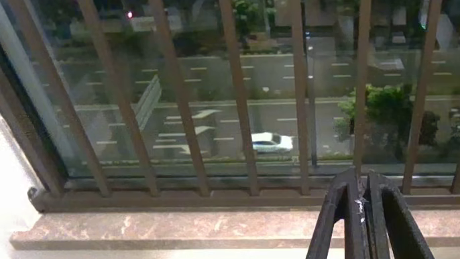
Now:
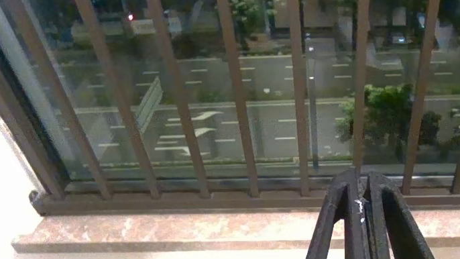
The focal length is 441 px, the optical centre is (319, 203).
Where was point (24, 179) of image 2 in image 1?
[23, 176]
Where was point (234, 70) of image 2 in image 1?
[235, 69]
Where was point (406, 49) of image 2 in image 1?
[407, 49]
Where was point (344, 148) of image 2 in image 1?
[343, 148]
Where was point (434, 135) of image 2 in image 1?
[433, 135]
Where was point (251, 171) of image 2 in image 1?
[250, 169]
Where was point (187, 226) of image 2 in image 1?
[186, 224]
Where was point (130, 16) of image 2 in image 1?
[129, 13]
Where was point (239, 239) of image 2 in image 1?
[239, 238]
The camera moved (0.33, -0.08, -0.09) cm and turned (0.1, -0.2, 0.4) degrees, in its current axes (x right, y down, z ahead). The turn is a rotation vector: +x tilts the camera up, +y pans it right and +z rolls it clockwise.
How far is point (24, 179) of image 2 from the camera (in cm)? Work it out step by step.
Match in image 1: (23, 176)
Lens distortion: small
With the camera's turn undone = (23, 176) rotated by (-0.1, 0.2, -0.4) degrees = (25, 179)
Parallax in x = 25 − 24 = 1 px, too small to triangulate
Depth by eye ≈ 110.6 cm
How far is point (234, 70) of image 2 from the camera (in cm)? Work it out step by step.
Match in image 1: (235, 69)
Lens distortion: small
With the camera's turn undone = (235, 69) rotated by (-0.1, 0.2, -0.4) degrees = (236, 71)
Parallax in x = 236 − 234 = 2 px, too small to triangulate
Depth by eye ≈ 90.9 cm
